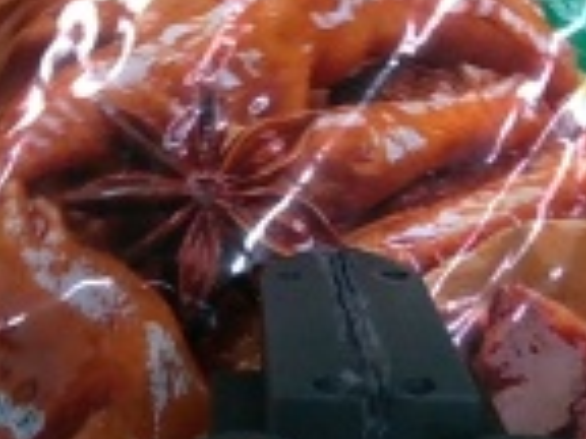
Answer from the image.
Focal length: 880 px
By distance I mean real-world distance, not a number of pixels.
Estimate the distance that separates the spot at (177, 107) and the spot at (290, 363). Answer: 4.8 cm
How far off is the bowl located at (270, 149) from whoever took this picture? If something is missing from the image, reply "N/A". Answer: N/A
